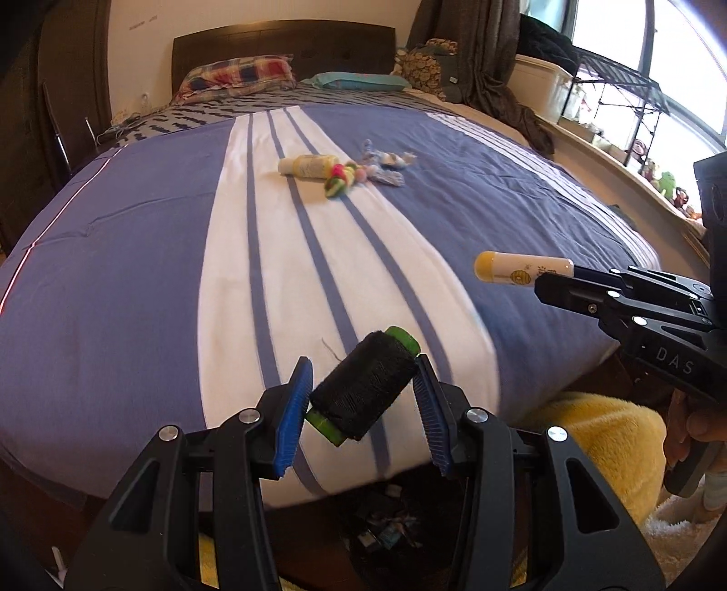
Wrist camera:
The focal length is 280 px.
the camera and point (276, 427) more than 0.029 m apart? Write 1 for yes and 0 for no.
1
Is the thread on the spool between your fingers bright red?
No, the thread is black.
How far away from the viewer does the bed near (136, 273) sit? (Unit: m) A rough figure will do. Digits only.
0.20
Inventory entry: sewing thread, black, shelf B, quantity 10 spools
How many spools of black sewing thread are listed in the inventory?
10 spools
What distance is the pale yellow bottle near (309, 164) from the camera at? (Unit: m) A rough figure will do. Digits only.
0.32
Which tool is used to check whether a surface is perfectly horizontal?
A spirit level
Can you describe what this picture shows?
My gripper holds a spool of black thread with green ends in front of a bed with a blue and white striped cover, while another black gripper on the right holds a small yellow and white tube.
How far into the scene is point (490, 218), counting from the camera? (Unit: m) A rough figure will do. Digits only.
0.30
